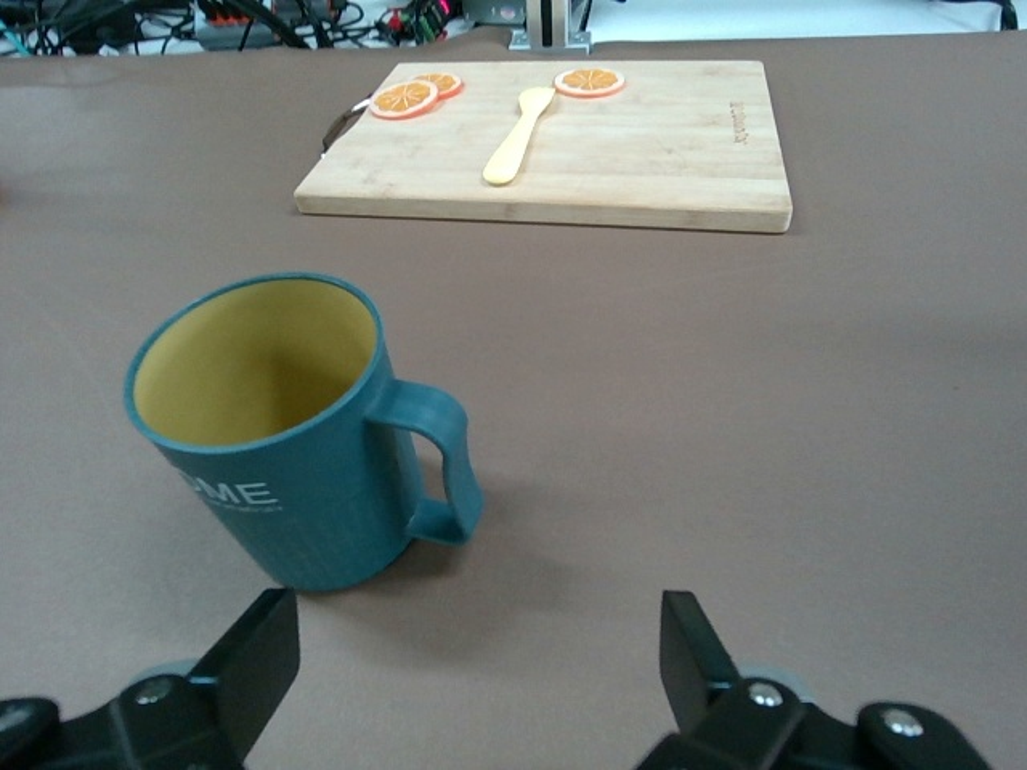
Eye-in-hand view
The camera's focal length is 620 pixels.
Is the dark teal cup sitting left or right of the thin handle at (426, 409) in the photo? Left
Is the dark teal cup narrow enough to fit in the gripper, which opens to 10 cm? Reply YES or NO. YES
